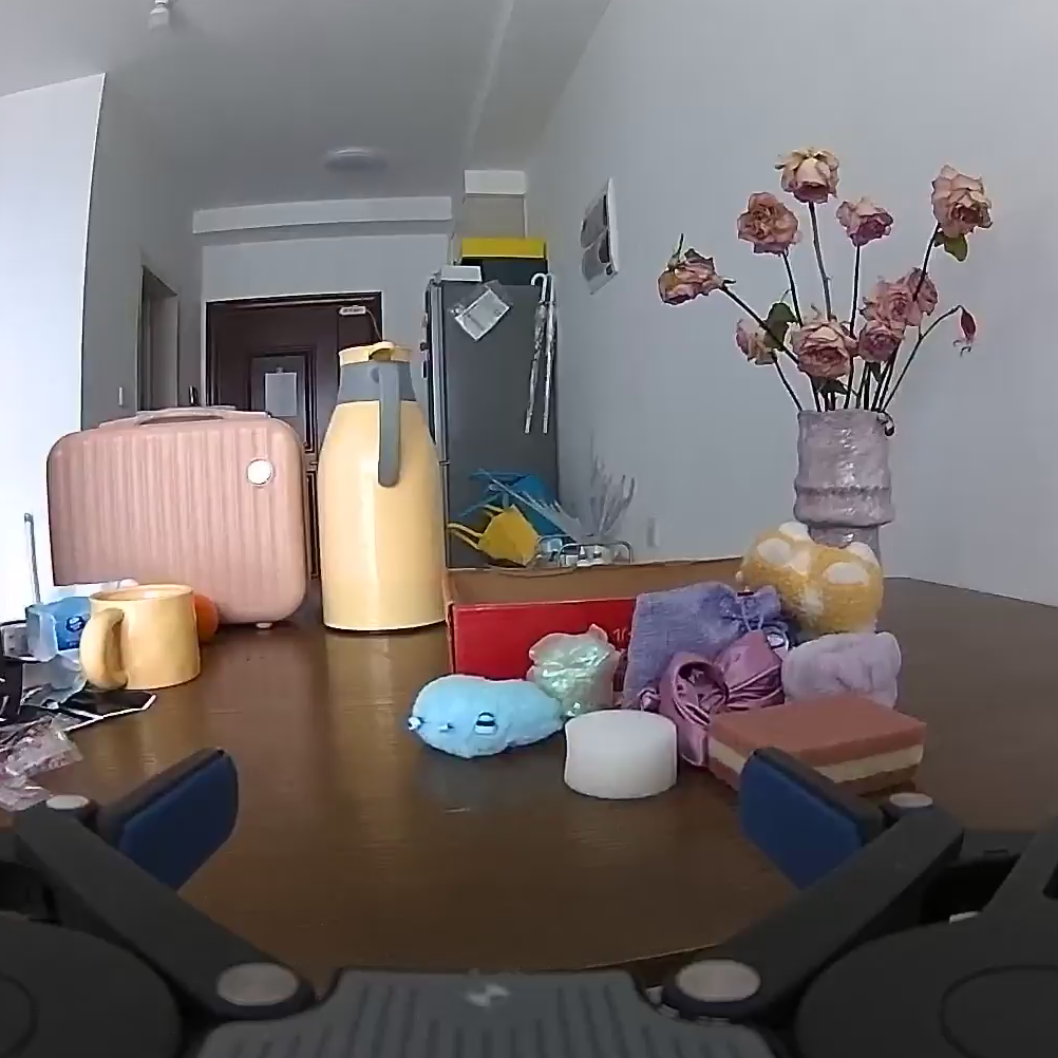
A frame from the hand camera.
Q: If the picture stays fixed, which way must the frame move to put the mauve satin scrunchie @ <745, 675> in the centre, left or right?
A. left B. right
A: B. right
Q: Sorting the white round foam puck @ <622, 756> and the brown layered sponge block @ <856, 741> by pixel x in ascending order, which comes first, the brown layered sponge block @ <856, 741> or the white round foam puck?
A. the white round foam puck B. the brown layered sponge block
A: A. the white round foam puck
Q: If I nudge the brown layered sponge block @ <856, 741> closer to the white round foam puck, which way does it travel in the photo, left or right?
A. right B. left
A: B. left
